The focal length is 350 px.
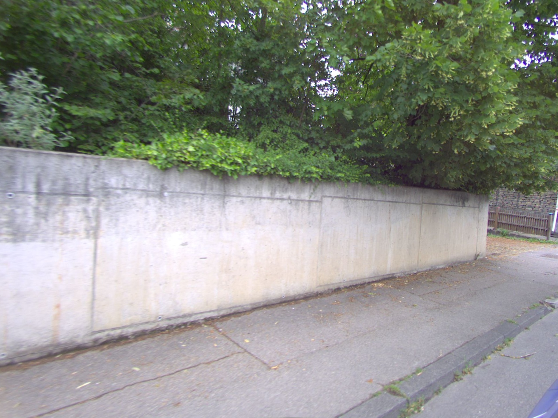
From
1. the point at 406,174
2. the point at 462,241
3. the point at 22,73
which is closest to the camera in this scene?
the point at 22,73

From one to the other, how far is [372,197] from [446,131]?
1529mm

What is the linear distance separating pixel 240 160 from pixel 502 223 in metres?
15.1

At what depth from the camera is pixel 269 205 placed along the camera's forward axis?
163 inches

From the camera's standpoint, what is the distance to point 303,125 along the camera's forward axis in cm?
560

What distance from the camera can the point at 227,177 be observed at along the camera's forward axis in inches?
148

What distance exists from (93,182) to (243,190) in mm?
1478

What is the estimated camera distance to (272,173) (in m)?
4.11

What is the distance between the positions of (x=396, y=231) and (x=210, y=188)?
3540 mm

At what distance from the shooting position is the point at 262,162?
4.01 m

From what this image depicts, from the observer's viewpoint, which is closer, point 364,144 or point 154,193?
point 154,193

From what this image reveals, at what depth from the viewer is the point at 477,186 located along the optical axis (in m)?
7.89

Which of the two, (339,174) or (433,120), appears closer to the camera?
(433,120)

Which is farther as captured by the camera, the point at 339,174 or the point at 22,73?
the point at 339,174

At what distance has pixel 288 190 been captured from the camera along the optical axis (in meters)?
4.28

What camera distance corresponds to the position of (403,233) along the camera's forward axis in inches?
236

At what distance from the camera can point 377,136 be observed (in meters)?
5.48

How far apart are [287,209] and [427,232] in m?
3.54

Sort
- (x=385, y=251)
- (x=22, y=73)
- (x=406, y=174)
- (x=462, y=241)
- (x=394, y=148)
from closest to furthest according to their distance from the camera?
(x=22, y=73)
(x=394, y=148)
(x=385, y=251)
(x=406, y=174)
(x=462, y=241)

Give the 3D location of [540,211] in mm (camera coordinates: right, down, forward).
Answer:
(11968, 105, 15351)

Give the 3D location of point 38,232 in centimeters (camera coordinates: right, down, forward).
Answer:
(-185, 17, 275)

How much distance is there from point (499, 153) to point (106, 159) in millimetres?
4933

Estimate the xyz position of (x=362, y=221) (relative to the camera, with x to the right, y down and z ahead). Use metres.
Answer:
(1.29, 0.19, 5.27)
